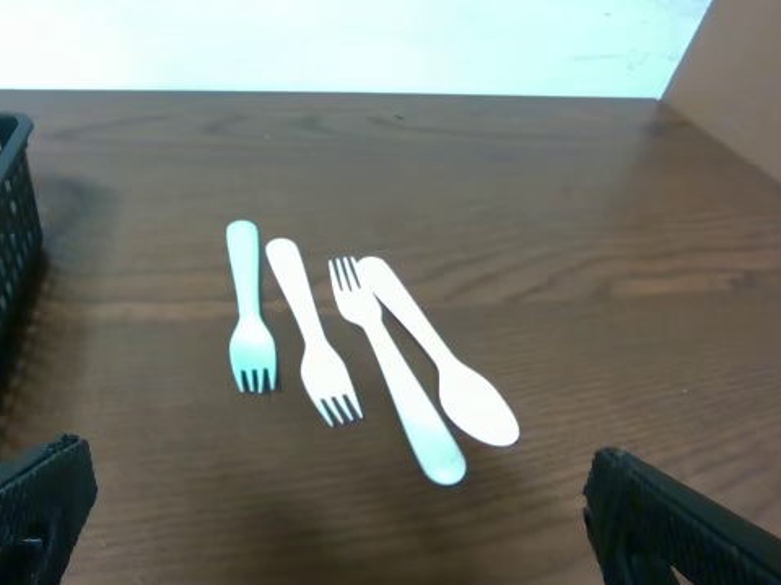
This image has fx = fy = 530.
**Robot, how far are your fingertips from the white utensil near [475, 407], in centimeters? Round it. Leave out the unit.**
21

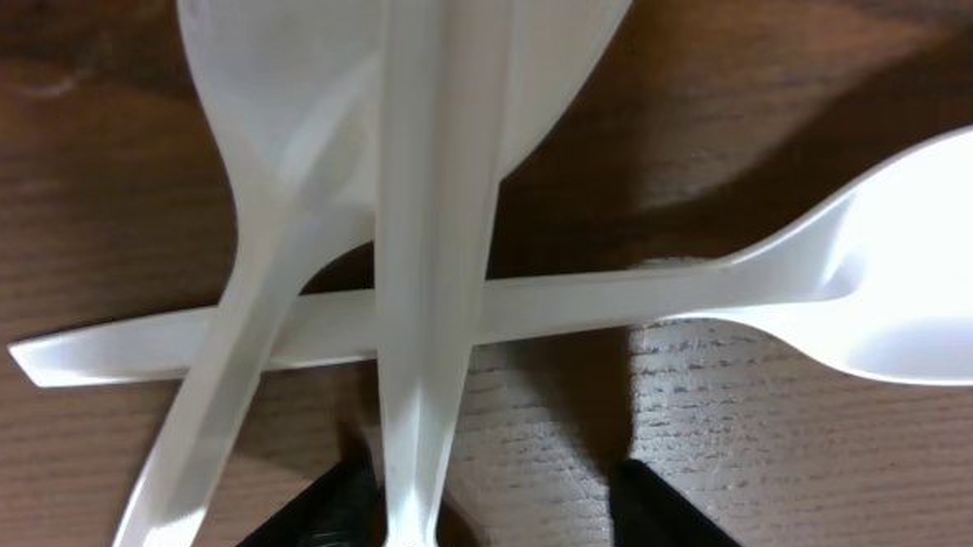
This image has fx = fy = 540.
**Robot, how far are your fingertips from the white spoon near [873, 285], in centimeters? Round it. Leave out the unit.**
7

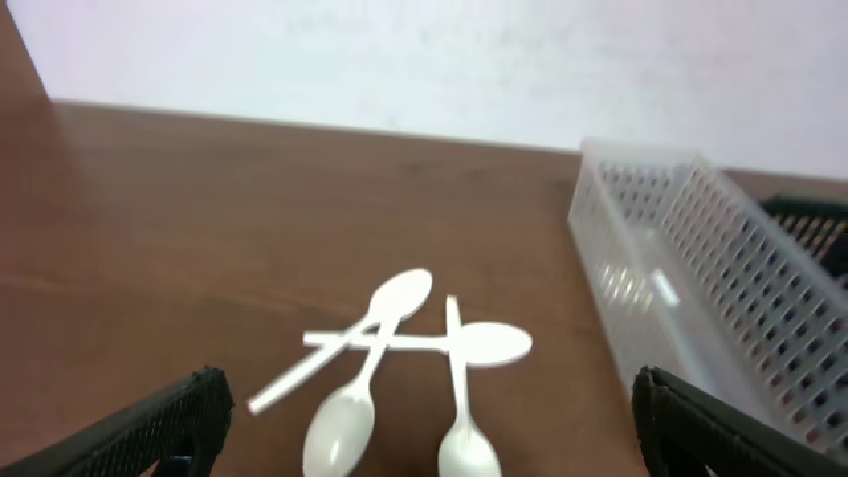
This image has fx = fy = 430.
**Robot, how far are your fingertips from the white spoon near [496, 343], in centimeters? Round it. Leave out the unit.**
23

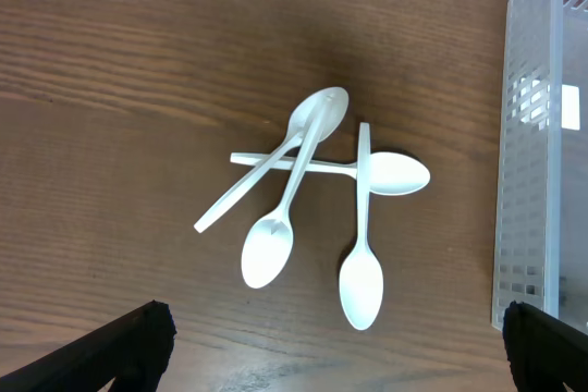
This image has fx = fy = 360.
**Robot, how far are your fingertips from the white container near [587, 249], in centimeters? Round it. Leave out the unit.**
32

